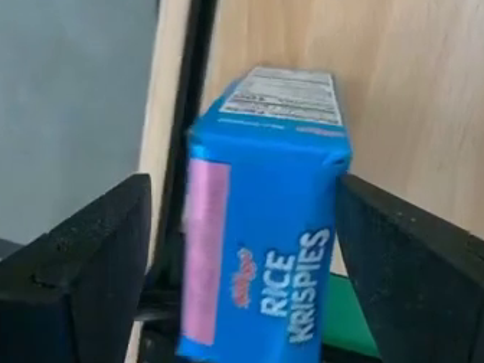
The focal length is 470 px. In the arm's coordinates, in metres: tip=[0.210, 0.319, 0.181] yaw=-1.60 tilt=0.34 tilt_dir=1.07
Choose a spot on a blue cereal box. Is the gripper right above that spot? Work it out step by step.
Blue cereal box: pixel (270, 143)
Where the gripper would land: (252, 182)
Offset right in the picture ≈ 0.004 m
Offset up in the picture ≈ 0.010 m
Picture right, in the arm's axes = (cos(yaw), sin(yaw)) = (cos(-1.60), sin(-1.60)) = (-0.029, -1.000)
Picture up, in the arm's axes = (-sin(yaw), cos(yaw)) = (1.000, -0.029)
Move = offset right * picture right + offset up * picture up = 0.004 * (-0.029, -1.000) + 0.010 * (1.000, -0.029) = (0.010, -0.004) m
New position = tip + move = (0.210, 0.319) + (0.010, -0.004) = (0.220, 0.315) m
Distance to move = sqrt(0.010^2 + (-0.004)^2) = 0.011 m
Lined up (within 0.02 m)? 0.011 < 0.02, so yes
